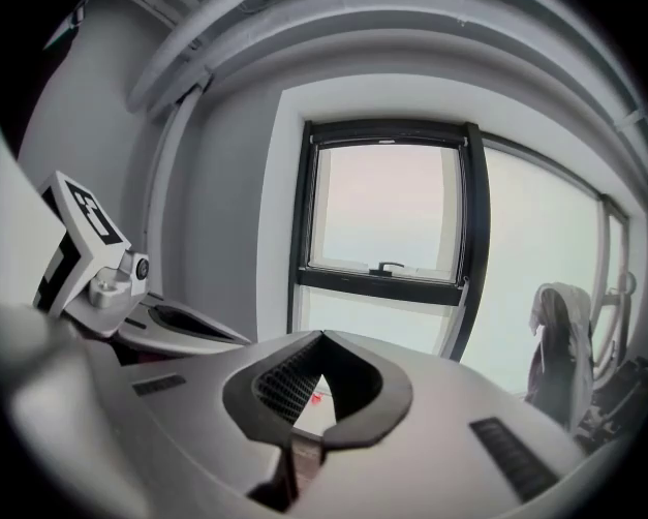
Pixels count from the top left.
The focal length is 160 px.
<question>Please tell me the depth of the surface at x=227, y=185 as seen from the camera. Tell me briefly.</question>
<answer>The range from the camera to the surface at x=227, y=185 is 598 mm.</answer>
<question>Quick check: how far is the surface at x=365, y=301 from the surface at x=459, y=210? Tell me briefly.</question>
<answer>Taking depth into account, the surface at x=365, y=301 and the surface at x=459, y=210 are 672 mm apart.</answer>
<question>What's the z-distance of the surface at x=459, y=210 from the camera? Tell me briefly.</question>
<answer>The camera is separated from the surface at x=459, y=210 by 604 mm.</answer>
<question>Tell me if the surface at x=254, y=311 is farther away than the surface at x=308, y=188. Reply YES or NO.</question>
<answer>NO</answer>
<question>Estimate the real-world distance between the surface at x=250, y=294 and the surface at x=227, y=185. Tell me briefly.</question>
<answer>Measured in 3D, the distance from the surface at x=250, y=294 to the surface at x=227, y=185 is 489 mm.</answer>
